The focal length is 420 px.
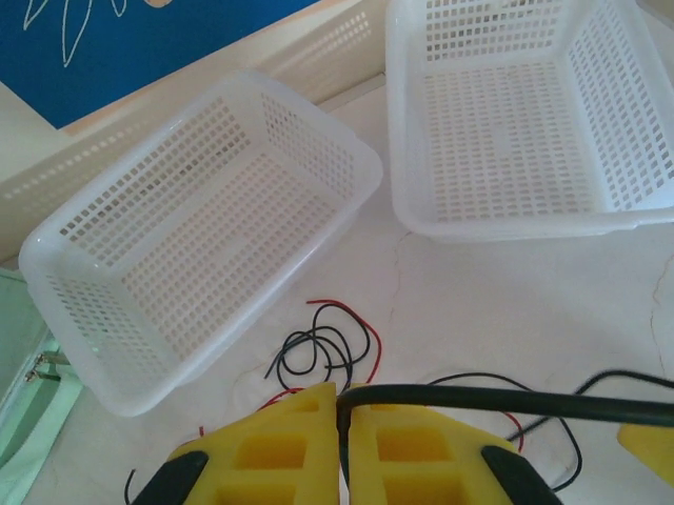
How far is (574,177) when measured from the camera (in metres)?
0.473

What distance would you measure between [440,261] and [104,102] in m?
0.439

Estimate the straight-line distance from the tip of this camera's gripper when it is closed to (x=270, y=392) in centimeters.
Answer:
37.5

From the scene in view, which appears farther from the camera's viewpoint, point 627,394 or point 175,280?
point 175,280

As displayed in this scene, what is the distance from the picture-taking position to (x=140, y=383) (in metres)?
0.397

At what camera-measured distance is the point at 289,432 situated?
0.232 ft

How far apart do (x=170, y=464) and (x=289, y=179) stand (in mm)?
504

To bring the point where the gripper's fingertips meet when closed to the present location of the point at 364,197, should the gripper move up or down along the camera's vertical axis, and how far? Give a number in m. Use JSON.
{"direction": "up", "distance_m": 0.088}

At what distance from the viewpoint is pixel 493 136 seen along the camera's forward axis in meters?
0.516

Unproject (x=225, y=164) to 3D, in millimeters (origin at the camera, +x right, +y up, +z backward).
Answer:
(-153, 119, -565)

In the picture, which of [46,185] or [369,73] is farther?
[369,73]

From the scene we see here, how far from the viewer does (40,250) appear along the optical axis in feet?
1.490

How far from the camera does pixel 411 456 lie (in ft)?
0.236

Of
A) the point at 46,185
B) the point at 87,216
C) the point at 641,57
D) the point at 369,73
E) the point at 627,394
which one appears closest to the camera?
the point at 627,394

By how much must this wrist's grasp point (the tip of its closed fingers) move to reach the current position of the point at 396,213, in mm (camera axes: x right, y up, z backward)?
(53, 71, -295)

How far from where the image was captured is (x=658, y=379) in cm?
38.2

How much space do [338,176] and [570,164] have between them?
0.272 meters

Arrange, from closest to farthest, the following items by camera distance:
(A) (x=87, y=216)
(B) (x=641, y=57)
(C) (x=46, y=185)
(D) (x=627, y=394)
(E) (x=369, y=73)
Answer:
(D) (x=627, y=394) → (B) (x=641, y=57) → (A) (x=87, y=216) → (C) (x=46, y=185) → (E) (x=369, y=73)

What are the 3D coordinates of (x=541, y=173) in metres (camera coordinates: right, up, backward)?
(0.240, 0.093, -0.484)

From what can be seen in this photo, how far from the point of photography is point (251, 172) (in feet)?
1.850

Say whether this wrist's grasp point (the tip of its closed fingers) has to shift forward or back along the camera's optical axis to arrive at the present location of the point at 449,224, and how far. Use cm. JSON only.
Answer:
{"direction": "forward", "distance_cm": 28.0}

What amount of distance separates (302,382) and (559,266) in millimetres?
301

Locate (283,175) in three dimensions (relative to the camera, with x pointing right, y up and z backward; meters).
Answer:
(-0.072, 0.102, -0.552)

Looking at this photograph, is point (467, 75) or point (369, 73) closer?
point (467, 75)

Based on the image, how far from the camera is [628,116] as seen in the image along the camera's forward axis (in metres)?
0.426

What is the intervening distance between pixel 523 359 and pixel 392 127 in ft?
0.886
